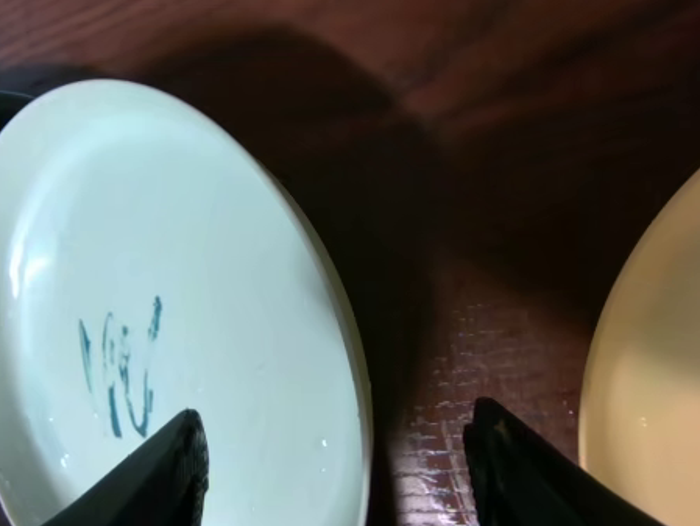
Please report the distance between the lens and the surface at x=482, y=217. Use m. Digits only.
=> 0.151
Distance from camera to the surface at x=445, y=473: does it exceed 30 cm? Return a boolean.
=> False
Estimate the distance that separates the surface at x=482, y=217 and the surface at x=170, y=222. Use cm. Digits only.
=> 10.6
